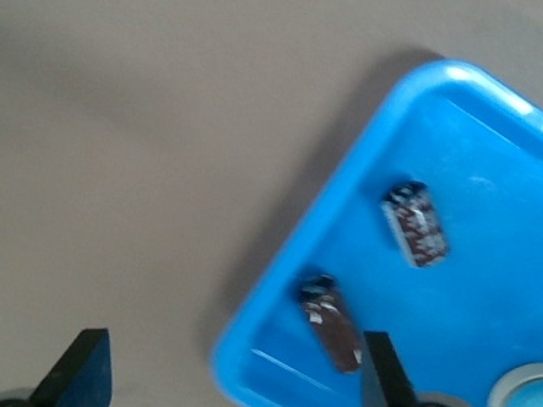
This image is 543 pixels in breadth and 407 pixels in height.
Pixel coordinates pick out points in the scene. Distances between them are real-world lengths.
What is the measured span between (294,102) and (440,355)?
0.209m

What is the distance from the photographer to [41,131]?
34.5cm

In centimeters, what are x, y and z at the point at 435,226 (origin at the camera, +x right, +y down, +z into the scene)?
(9.8, 1.4, 33.9)

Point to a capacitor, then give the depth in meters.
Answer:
[333, 322], 0.368 meters

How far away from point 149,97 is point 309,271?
15.3 centimetres

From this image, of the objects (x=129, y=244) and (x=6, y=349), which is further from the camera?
(x=6, y=349)

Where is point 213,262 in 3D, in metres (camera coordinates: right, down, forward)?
(-0.039, 0.039, 0.379)

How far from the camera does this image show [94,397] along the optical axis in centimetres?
14.7

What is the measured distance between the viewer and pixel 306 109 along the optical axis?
342mm

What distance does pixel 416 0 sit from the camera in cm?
31.9

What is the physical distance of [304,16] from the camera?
322 millimetres

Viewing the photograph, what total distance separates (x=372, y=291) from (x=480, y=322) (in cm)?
8.0

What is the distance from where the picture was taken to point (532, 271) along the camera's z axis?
381 millimetres

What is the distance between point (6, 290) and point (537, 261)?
35.9 centimetres

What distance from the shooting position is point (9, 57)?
1.076 ft

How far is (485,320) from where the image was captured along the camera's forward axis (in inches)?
15.53

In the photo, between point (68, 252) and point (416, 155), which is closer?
point (416, 155)

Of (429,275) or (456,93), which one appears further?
(429,275)
